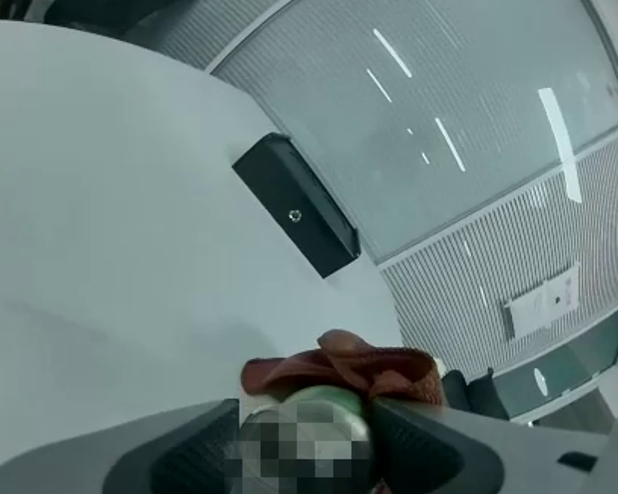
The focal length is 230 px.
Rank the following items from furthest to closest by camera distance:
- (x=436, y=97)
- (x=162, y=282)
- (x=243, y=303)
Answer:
(x=436, y=97), (x=243, y=303), (x=162, y=282)

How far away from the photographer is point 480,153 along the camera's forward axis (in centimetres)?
77.4

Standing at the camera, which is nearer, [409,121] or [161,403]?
[161,403]

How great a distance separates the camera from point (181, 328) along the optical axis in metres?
0.145

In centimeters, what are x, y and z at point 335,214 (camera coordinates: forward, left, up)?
(45.4, -5.2, 6.5)

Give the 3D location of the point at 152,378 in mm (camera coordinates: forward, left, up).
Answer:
(108, 97, -76)

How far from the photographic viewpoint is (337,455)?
5.7 cm

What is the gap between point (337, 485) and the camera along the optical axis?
51mm

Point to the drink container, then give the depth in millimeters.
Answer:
(326, 414), 67 millimeters

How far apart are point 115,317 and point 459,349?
1496mm

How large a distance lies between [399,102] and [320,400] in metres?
0.980

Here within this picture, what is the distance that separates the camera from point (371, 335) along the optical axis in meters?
0.468

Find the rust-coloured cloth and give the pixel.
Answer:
(349, 362)

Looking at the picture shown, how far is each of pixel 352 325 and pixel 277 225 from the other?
22.7cm

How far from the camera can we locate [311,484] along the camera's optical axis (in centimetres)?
5.1

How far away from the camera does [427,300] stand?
1.025m

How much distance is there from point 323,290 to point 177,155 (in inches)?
11.52

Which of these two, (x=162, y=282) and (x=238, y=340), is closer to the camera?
(x=162, y=282)

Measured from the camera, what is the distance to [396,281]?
1.019m
